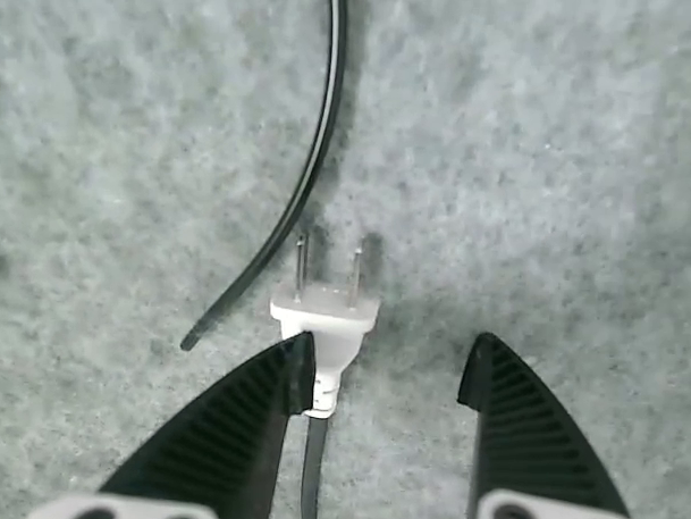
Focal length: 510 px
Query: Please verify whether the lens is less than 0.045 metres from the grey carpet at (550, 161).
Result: no
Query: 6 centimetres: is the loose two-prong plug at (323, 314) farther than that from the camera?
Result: yes
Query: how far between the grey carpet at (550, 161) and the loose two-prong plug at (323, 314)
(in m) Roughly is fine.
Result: Roughly 0.06 metres in a straight line.
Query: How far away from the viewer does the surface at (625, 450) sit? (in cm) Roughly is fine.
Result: It's roughly 14 centimetres from the lens.
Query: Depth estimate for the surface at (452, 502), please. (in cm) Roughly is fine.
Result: About 15 centimetres.
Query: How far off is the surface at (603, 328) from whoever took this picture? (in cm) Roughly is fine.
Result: Somewhere near 12 centimetres.
